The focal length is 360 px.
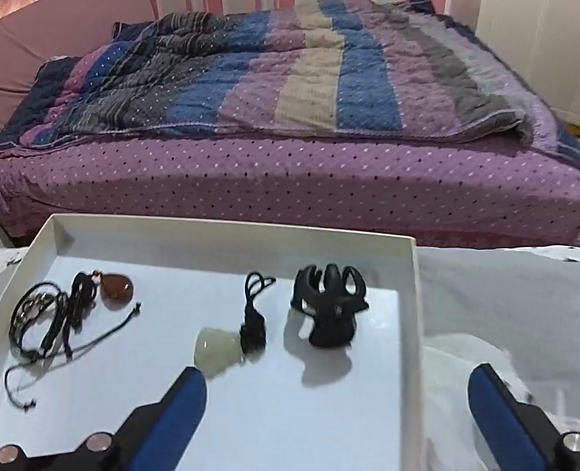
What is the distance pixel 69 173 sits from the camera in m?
0.951

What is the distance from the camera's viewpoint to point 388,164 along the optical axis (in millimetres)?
829

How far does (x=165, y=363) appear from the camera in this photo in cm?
22.9

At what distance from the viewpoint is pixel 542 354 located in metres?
0.205

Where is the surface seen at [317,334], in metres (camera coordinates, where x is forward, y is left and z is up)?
(0.223, -0.017, -0.062)

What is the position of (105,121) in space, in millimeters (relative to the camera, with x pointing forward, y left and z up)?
(1015, 597, 371)

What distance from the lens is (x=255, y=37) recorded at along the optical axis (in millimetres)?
1318

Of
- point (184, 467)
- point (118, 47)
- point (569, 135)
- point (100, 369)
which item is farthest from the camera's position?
point (118, 47)

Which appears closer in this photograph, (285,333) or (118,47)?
(285,333)

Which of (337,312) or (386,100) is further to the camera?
(386,100)

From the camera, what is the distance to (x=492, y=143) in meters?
0.831

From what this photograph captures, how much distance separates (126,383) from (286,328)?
12.1 cm

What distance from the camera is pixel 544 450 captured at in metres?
0.057

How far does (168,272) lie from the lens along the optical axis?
28.2cm

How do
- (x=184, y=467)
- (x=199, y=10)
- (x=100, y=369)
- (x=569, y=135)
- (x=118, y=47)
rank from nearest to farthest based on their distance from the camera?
(x=184, y=467) < (x=100, y=369) < (x=569, y=135) < (x=118, y=47) < (x=199, y=10)

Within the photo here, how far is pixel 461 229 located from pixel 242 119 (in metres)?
0.643

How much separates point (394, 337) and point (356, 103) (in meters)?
0.802

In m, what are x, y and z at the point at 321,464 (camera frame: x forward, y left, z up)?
(0.178, -0.015, -0.131)

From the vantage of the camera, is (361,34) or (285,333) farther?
(361,34)

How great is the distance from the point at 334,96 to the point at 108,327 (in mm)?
865

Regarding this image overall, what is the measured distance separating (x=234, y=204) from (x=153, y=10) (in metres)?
2.318

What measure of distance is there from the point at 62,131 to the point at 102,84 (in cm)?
32.1

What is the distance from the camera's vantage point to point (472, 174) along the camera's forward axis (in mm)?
795
